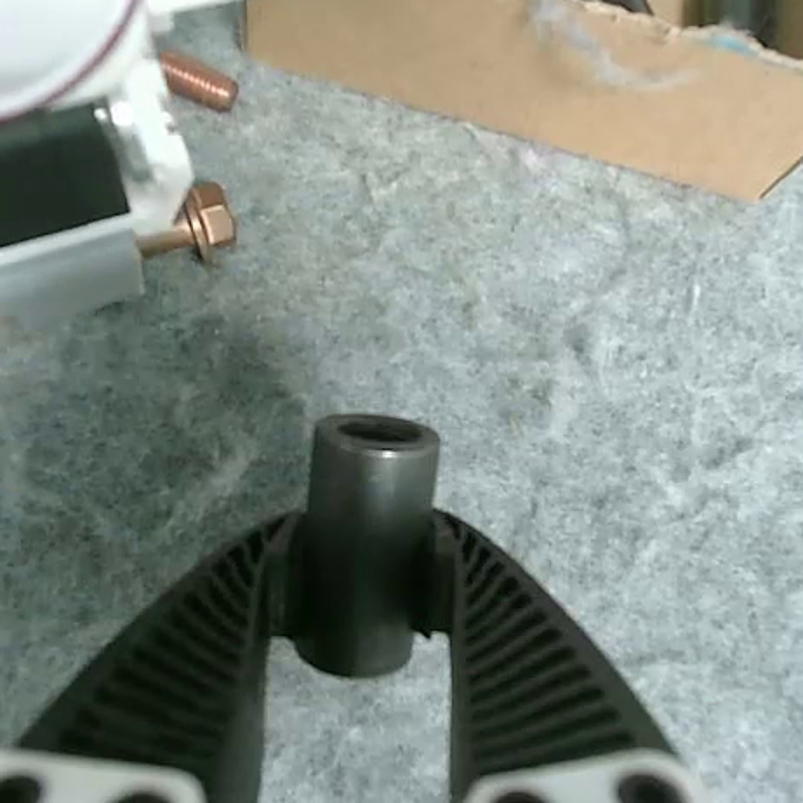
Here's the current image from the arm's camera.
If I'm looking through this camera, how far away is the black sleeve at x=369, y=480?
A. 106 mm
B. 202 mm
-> A
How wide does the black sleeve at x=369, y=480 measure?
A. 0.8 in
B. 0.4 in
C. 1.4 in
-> A
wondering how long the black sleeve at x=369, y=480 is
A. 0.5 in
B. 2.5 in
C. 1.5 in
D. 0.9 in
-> C
